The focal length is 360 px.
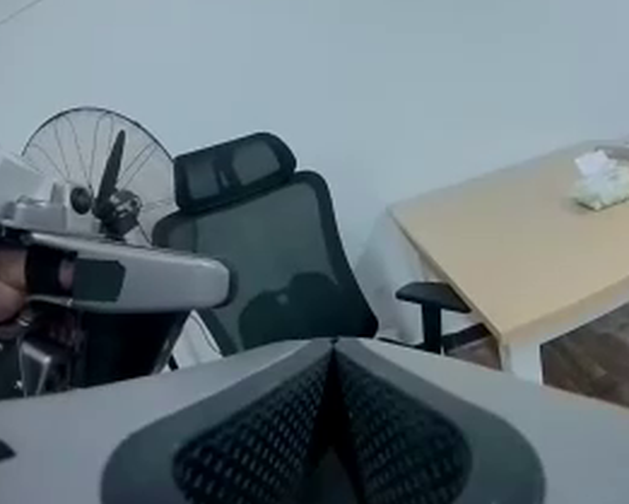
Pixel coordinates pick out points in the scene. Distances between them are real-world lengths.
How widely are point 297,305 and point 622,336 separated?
4.433 feet

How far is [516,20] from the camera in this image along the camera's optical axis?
48.84 inches

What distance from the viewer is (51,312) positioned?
0.622ft

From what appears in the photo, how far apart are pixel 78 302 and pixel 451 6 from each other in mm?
1653

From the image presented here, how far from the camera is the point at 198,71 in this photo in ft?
4.467

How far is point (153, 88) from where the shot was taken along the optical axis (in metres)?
1.389

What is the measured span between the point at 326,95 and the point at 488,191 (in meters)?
0.738

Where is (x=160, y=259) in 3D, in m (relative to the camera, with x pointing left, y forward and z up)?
(0.075, 0.175, -0.005)

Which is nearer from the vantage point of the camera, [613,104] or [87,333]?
[87,333]

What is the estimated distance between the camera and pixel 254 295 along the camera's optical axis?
1025 millimetres

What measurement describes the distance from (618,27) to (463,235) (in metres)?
1.526

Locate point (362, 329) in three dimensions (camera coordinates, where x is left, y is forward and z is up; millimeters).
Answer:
(-151, 1173, -248)

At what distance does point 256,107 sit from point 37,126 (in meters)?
1.098

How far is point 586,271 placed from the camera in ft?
1.765

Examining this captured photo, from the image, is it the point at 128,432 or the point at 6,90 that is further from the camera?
the point at 6,90

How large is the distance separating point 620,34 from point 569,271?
1.638 meters

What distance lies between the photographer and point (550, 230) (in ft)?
2.410

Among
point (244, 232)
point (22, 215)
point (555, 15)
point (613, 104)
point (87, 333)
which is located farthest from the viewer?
point (613, 104)

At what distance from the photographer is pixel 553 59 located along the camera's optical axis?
1.284 meters

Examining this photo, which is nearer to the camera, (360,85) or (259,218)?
(259,218)

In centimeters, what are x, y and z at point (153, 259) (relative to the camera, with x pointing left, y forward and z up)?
(7.9, 17.4, -0.5)

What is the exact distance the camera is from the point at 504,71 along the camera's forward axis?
51.68 inches

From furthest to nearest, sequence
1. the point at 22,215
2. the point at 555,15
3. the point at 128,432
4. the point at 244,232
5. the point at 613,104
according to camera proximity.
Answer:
the point at 613,104, the point at 555,15, the point at 244,232, the point at 22,215, the point at 128,432
